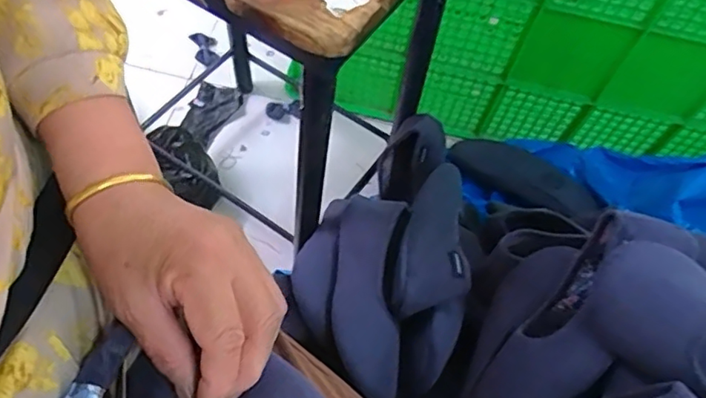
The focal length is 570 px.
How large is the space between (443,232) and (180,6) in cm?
74.6

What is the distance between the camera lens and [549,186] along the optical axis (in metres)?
0.918

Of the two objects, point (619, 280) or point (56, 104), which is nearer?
point (56, 104)

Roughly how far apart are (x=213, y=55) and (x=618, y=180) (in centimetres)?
76.1

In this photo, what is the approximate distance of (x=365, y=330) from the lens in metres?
0.581

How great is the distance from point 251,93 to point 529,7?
50.4 centimetres

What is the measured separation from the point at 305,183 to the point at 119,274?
0.362m

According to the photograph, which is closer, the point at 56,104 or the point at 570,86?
the point at 56,104

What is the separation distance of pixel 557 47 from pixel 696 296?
0.500 meters

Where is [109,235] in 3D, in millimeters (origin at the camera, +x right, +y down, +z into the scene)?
(-122, 19, 277)

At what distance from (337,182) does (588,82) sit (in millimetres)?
431

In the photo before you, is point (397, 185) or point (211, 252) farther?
point (397, 185)

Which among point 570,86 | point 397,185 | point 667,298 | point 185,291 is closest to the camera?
point 185,291

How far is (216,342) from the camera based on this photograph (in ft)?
0.848

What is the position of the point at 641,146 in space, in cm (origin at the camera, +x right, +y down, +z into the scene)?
(48.4, -8.6, 99.4)

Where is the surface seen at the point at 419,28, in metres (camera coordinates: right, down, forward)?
(0.079, -0.206, 0.706)

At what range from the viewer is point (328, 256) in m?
0.659

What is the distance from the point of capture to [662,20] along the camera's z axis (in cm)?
79.1

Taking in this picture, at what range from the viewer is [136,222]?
27.8 centimetres

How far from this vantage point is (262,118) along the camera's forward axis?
1034 mm

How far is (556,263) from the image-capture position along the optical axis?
1.941 feet

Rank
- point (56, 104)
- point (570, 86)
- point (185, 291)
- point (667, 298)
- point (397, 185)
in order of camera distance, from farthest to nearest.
point (570, 86) → point (397, 185) → point (667, 298) → point (56, 104) → point (185, 291)

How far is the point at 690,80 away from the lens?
0.854 meters
